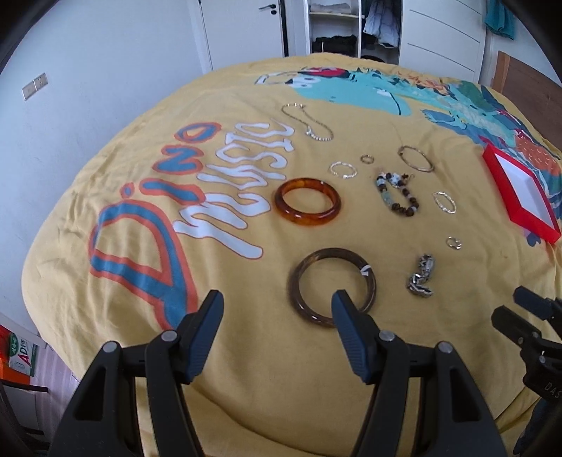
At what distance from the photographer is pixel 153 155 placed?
1.136 ft

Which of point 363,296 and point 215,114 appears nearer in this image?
point 363,296

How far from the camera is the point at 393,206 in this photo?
0.23m

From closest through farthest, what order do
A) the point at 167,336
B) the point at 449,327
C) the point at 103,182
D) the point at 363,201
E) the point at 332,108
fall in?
the point at 167,336 < the point at 449,327 < the point at 363,201 < the point at 103,182 < the point at 332,108

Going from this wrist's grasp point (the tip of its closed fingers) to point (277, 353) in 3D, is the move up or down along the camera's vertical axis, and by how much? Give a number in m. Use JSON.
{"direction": "down", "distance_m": 0.056}

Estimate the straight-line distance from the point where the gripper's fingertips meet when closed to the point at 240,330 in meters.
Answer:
0.06

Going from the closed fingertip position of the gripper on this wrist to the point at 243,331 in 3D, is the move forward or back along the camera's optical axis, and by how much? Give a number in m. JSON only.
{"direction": "forward", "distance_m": 0.031}

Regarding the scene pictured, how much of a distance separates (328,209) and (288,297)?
107 mm

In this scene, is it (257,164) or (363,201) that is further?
(257,164)

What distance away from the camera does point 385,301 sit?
169 millimetres

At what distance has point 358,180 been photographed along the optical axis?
0.877ft

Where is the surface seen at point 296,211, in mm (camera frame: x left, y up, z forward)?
(-20, 27, 225)

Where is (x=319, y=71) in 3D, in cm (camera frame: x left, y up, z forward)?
(-15.3, 60.7, 61.2)

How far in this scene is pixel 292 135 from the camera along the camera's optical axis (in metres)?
0.34

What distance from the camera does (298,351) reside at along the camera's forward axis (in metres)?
0.15

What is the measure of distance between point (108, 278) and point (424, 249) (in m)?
0.36

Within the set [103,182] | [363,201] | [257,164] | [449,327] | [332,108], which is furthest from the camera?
[332,108]

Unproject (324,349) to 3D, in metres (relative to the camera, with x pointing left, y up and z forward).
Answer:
(-0.036, -0.088, 0.150)

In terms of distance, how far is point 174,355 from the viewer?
0.07 metres

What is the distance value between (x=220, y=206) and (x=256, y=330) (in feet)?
0.46

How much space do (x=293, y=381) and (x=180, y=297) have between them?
0.12m

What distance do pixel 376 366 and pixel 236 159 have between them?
30.2cm

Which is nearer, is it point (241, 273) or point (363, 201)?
point (241, 273)

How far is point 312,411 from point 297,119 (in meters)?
0.44

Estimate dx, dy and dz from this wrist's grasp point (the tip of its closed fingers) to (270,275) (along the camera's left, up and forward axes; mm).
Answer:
(7, 1, 61)

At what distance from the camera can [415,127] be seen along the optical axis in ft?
1.16

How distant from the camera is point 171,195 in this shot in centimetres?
25.3
